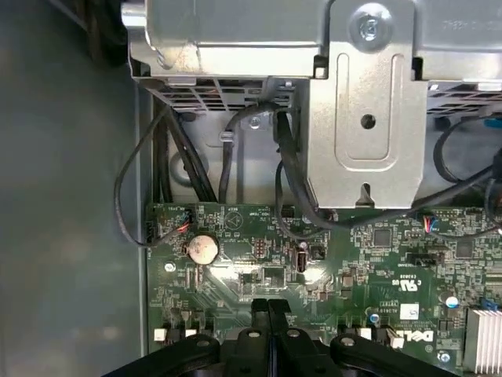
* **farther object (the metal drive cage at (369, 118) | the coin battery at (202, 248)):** the coin battery
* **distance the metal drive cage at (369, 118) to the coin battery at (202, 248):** 13.4 cm
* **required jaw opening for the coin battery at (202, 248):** 2.0 cm
